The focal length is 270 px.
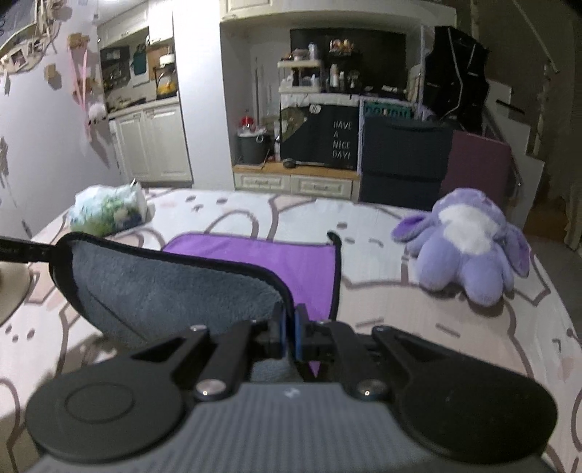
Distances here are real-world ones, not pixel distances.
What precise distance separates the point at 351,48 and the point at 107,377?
2.115 metres

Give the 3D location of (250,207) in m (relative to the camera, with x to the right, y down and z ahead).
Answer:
(-0.085, -0.078, 0.542)

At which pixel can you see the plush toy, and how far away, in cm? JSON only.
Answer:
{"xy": [462, 247], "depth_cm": 31.2}

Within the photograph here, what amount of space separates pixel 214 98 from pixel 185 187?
98.3cm

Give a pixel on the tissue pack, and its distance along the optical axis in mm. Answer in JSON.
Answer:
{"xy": [109, 213], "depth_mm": 457}

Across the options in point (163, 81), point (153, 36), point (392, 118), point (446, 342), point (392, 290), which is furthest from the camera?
point (163, 81)

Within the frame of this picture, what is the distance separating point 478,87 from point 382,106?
0.737 metres

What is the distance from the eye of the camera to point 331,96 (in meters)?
1.760

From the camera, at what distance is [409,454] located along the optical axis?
3.4cm

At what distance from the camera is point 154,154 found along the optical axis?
7.729 ft

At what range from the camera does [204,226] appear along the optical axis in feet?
1.612

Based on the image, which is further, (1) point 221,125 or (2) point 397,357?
(1) point 221,125

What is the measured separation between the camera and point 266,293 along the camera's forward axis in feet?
0.502

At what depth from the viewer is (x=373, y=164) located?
106.3 centimetres

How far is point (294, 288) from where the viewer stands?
354mm

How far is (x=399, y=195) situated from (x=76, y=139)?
57.37 inches

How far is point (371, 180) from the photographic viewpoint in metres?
1.110

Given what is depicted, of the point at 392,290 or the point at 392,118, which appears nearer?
the point at 392,290

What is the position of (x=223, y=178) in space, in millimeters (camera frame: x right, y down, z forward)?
(-612, -606, 2310)
